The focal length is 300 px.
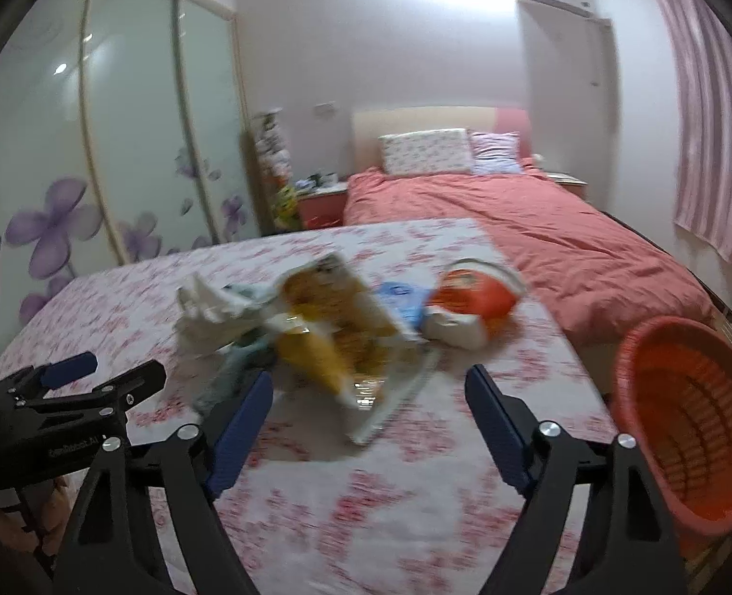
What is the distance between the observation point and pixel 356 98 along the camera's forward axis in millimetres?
1918

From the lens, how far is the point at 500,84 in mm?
1756

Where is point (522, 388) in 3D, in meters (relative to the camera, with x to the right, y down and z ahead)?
(0.117, 0.069, 0.194)

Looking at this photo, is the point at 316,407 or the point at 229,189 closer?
the point at 316,407

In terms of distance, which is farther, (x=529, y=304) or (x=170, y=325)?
(x=170, y=325)

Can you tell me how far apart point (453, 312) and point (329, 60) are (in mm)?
2404

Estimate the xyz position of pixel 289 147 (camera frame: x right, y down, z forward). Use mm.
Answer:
(-628, -1213, 2134)

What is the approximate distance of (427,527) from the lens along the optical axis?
12.4 centimetres

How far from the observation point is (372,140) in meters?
2.026

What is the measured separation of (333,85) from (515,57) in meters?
1.541

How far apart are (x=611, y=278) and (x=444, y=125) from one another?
1.785 m

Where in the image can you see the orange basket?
(683, 412)

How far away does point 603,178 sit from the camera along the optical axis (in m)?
2.048

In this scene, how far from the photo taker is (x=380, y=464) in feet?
0.538

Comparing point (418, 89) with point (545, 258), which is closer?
point (545, 258)

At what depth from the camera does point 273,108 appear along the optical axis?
6.403ft

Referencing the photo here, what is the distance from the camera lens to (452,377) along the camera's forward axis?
0.216 metres

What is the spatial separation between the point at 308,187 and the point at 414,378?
6.885 ft
